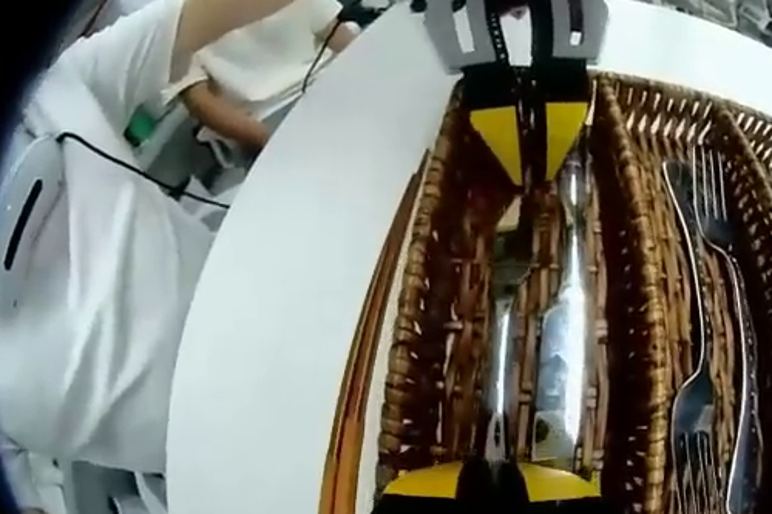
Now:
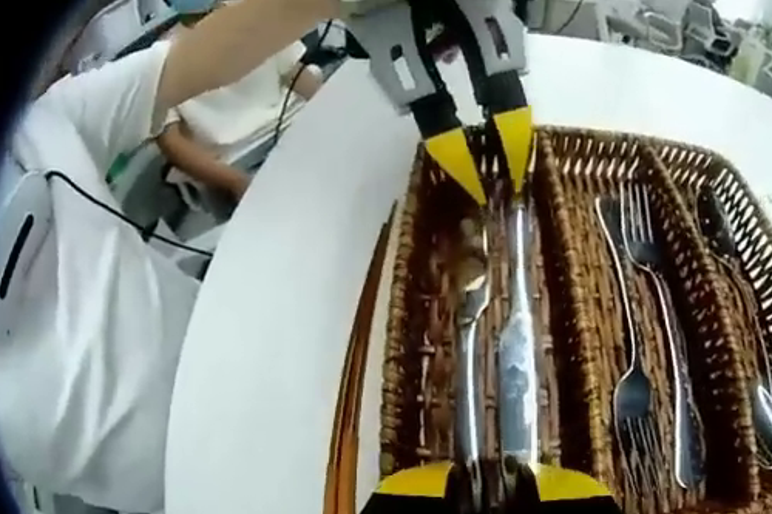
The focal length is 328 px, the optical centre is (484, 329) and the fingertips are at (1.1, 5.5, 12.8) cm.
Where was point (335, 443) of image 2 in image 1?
[337, 432]
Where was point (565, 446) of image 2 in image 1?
[609, 460]
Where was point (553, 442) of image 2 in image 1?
[596, 453]
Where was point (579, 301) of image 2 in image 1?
[651, 284]
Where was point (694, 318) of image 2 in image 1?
[768, 318]
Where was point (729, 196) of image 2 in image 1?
out of view
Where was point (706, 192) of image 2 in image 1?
out of view
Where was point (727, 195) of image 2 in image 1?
out of view
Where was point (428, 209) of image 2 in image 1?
[464, 158]
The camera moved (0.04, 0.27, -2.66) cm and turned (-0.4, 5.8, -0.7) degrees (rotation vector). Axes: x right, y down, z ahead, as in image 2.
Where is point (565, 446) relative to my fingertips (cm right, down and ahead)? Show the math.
Match in image 1: (609, 460)
Lens distortion: too large to triangulate
Depth ≈ 14.2 cm
Right of the camera ≈ 3.8 cm
Down from the camera ≈ 5.5 cm
From the fingertips = (right, down, depth) - fingertips = (3.8, 5.5, 14.2) - (1.1, 5.5, 12.8) = (2.7, 0.0, 1.4) cm
Between the fingers? maybe
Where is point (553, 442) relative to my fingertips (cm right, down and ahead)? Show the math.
Match in image 1: (596, 453)
Lens distortion: too large to triangulate
Depth ≈ 14.3 cm
Right of the camera ≈ 3.2 cm
Down from the camera ≈ 5.2 cm
From the fingertips = (right, down, depth) - fingertips = (3.2, 5.2, 14.3) - (1.1, 5.5, 12.8) = (2.1, -0.3, 1.5) cm
Between the fingers? no
